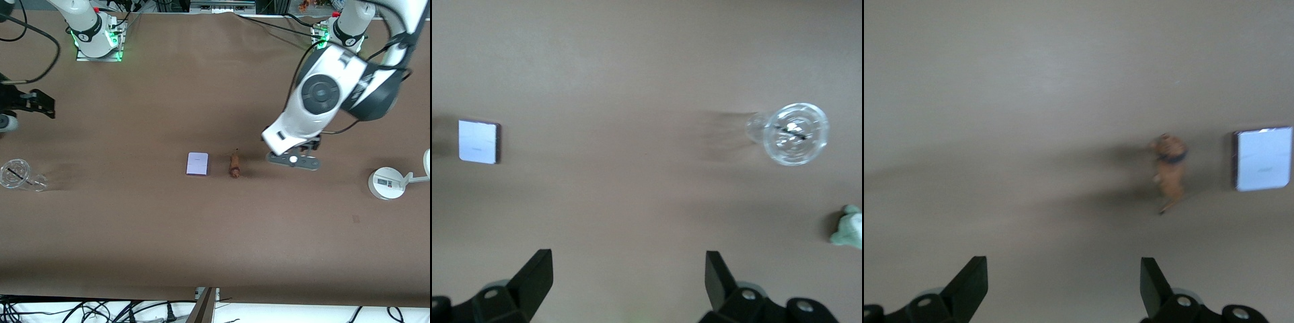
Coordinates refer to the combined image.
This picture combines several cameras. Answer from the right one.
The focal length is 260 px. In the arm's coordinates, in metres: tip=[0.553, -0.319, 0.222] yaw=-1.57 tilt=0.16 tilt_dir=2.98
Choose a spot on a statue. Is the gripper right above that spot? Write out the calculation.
Statue: at (1168, 171)
Where the gripper would land: (1078, 168)
Gap right in the image: about 0.120 m
Gap up in the image: about 0.007 m
Image right, in the arm's axes = (cos(yaw), sin(yaw)) = (cos(-1.57), sin(-1.57)) = (0.001, -1.000)
Image up, in the arm's axes = (-sin(yaw), cos(yaw)) = (1.000, 0.001)
Move = gap right * image right + gap up * image up = 0.120 * (0.001, -1.000) + 0.007 * (1.000, 0.001) = (0.007, -0.120) m
New position = tip + move = (0.553, -0.319) + (0.007, -0.120) = (0.560, -0.439) m
Length of the move = sqrt(0.007^2 + (-0.120)^2) = 0.120 m
Lined up (within 0.02 m)? 0.120 >= 0.02, so no
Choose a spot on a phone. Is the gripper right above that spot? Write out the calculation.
Phone: at (1262, 158)
Where the gripper would land: (1078, 168)
Gap right in the image: about 0.264 m
Gap up in the image: about 0.014 m
Image right, in the arm's axes = (cos(yaw), sin(yaw)) = (cos(-1.57), sin(-1.57)) = (0.001, -1.000)
Image up, in the arm's axes = (-sin(yaw), cos(yaw)) = (1.000, 0.001)
Move = gap right * image right + gap up * image up = 0.264 * (0.001, -1.000) + 0.014 * (1.000, 0.001) = (0.014, -0.264) m
New position = tip + move = (0.553, -0.319) + (0.014, -0.264) = (0.567, -0.583) m
Length of the move = sqrt(0.014^2 + (-0.264)^2) = 0.264 m
Lined up (within 0.02 m)? 0.264 >= 0.02, so no
